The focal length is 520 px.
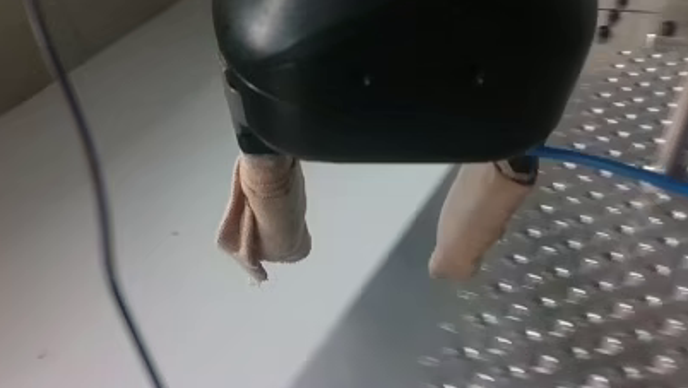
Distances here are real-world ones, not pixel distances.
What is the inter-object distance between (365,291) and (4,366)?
104.7 cm

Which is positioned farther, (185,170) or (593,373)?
(185,170)

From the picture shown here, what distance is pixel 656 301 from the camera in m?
0.231

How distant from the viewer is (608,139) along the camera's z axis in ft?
1.052

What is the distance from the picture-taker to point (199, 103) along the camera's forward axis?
178.2cm

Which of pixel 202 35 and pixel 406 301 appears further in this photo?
pixel 202 35

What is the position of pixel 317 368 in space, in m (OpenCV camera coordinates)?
(-0.012, 0.079, 0.232)

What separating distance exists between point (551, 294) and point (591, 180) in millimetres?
88

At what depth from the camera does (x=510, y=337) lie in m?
0.228

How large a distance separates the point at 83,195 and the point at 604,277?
57.55 inches

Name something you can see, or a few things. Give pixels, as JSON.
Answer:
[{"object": "cable", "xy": [615, 166]}]

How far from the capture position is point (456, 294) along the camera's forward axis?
0.820ft

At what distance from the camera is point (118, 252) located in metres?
1.239

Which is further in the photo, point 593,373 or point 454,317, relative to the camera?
point 454,317

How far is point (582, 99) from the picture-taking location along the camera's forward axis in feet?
1.163

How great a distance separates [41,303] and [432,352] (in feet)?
3.776

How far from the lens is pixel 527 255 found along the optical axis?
0.261m

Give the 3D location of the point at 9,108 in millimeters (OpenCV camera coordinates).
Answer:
(-1287, -329, 2025)
